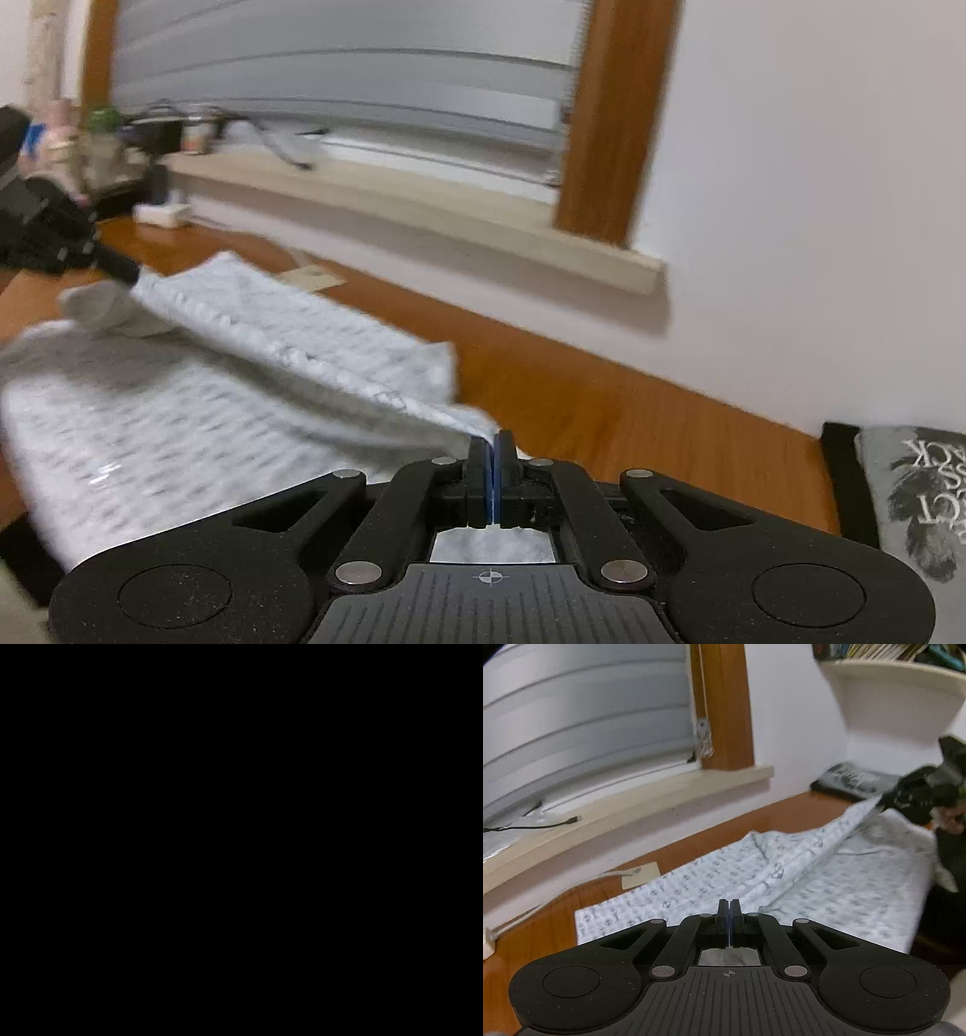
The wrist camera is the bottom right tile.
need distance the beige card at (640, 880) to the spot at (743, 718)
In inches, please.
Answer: 14.6 in
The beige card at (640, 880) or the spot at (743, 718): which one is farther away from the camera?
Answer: the spot at (743, 718)
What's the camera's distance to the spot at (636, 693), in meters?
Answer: 0.336 m
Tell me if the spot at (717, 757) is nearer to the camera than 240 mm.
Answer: no
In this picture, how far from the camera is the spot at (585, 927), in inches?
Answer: 8.4 in
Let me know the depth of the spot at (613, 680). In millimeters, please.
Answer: 294 mm
